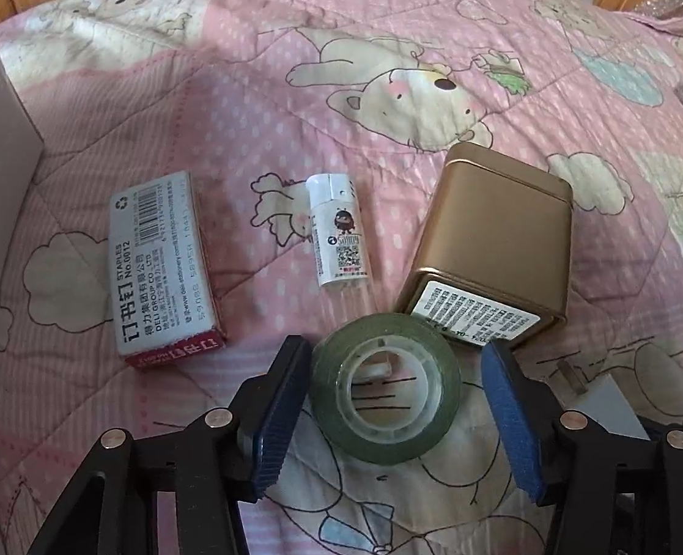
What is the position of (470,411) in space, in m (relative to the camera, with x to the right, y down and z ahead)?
(0.043, 0.047, 0.118)

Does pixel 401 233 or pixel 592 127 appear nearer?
pixel 401 233

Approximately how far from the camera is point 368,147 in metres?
0.17

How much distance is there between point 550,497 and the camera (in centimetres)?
6.0

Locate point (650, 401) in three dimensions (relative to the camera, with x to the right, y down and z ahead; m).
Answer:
(0.131, 0.059, 0.117)

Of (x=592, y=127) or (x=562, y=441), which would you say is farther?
(x=592, y=127)

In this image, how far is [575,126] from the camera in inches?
7.44

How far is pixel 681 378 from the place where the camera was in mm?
120

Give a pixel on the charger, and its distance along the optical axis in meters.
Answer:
(607, 403), 0.103 meters

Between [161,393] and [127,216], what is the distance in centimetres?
6.6

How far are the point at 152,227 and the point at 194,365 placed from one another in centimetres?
5.1

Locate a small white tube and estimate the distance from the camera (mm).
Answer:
(338, 235), 137 mm

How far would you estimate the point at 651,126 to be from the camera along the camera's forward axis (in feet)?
0.67

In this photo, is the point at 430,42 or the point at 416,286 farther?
the point at 430,42

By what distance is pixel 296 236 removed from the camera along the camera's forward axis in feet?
0.47

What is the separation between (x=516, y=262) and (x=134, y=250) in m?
0.12

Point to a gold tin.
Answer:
(497, 241)

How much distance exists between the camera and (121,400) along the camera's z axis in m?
0.11

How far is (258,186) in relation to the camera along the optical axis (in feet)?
0.50

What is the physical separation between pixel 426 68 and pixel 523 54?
0.313ft

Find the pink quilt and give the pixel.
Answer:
(338,46)
